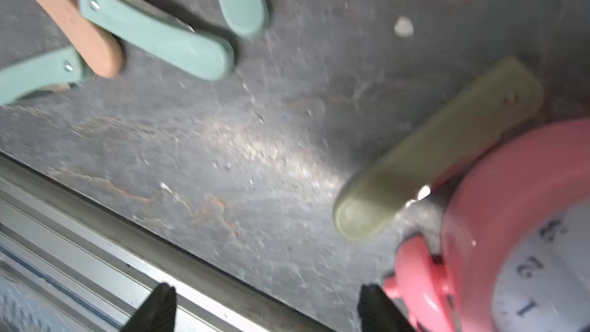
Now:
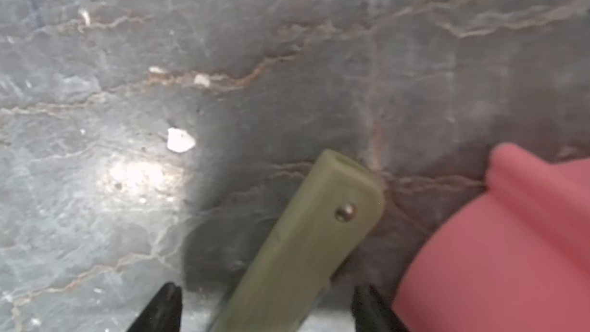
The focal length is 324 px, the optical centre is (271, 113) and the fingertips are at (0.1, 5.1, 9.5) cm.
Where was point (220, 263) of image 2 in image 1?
[395, 121]
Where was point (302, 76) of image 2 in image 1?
[507, 5]
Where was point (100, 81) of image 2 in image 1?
out of view
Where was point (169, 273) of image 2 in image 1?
[357, 116]
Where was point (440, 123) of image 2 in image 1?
out of view
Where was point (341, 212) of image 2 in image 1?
[506, 101]
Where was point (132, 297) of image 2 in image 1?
[326, 125]
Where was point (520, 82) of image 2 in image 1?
out of view
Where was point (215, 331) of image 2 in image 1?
[363, 178]
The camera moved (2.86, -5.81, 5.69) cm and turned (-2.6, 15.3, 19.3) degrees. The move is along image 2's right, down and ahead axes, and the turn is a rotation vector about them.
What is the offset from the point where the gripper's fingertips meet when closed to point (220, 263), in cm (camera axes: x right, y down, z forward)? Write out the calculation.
In image 1: (395, 121)
Lens distortion: small
Without the rotation = (395, 121) rotated by (2.6, -15.3, -19.3) degrees = (298, 81)
Parallax in y = 81 − 263 = -182 px
Pixels from centre = 81 − 113 = -32 px
Depth = (focal length × move down − pixels from centre × move ahead) / parallax = (324 × (-5.81) − (-32) × 5.69) / (-182) = (-1882.44 − (-182.08)) / (-182) = -1700.36 / (-182) = 9.3 cm
Right of the camera ≈ -1.5 cm
Down from the camera ≈ 4.0 cm
From the fingertips = (right, down, depth) − fingertips = (-1.5, 4.0, 9.3) − (0.1, 5.1, 9.5) = (-1.6, -1.1, -0.2) cm
Between the fingers? maybe
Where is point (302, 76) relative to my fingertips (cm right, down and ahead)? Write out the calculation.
In image 1: (507, 5)
Lens distortion: small
Without the rotation = (507, 5) rotated by (2.6, -15.3, -19.3) degrees = (355, -48)
Parallax in y = -48 − 76 = -124 px
Pixels from centre = -48 − 113 = -161 px
Depth = (focal length × move down − pixels from centre × move ahead) / parallax = (324 × (-5.81) − (-161) × 5.69) / (-124) = (-1882.44 − (-916.09)) / (-124) = -966.35 / (-124) = 7.8 cm
Right of the camera = (x − centre x) × depth / focal length = (302 − 271) × 7.8 / 324 = 0.7 cm
Down from the camera = (y − centre y) × depth / focal length = (76 − 113) × 7.8 / 324 = -0.9 cm
From the fingertips = (right, down, depth) − fingertips = (0.7, -0.9, 7.8) − (0.1, 5.1, 9.5) = (0.6, -6.0, -1.7) cm
Between the fingers? no
